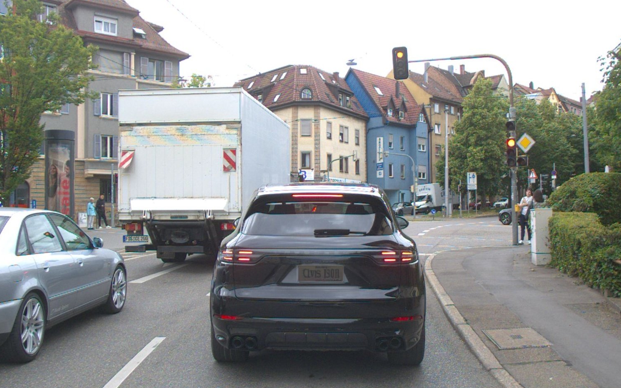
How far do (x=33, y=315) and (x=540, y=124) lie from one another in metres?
70.8

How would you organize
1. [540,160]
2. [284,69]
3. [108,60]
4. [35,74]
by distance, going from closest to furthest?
1. [35,74]
2. [108,60]
3. [540,160]
4. [284,69]

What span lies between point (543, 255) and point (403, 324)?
8.24 m

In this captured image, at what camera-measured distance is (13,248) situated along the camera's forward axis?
20.1 feet

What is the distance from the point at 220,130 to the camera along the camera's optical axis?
43.2 ft

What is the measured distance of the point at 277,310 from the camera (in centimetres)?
559

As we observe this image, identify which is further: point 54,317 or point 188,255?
point 188,255

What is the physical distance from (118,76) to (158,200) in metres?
43.6

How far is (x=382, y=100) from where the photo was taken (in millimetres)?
79423

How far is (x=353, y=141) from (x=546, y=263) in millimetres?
63789

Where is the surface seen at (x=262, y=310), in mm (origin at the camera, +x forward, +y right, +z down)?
(5581, -402, 927)

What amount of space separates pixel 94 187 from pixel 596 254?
161 feet

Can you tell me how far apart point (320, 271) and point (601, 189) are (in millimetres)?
12084

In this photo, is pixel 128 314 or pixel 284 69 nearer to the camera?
pixel 128 314

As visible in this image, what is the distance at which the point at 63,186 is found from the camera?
3365 cm

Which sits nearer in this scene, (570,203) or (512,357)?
(512,357)

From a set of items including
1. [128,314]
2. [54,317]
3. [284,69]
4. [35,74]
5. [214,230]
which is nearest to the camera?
[54,317]

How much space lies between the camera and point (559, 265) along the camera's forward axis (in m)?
12.4

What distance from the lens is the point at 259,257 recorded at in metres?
5.66

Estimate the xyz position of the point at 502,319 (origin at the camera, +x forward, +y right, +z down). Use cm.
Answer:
(787, 226, 140)

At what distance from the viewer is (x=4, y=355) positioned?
593 centimetres

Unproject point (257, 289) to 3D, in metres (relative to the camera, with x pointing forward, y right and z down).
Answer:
(5.57, -0.44, 0.76)

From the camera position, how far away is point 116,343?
698 centimetres
